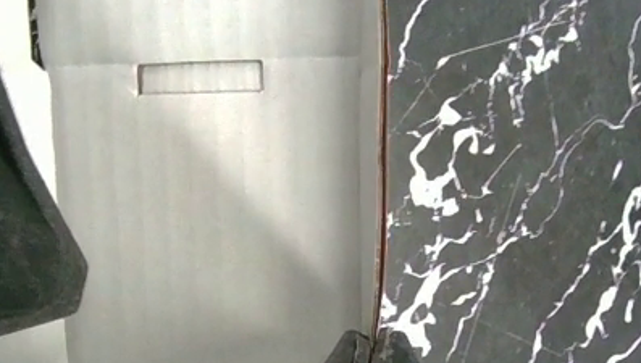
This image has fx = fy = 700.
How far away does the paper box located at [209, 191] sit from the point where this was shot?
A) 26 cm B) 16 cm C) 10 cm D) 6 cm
B
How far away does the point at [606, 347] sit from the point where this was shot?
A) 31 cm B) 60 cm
A
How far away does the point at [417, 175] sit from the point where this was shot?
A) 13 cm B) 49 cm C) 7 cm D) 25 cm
D
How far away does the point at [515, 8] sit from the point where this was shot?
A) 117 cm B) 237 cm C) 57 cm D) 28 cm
D
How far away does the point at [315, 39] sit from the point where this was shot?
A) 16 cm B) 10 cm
A
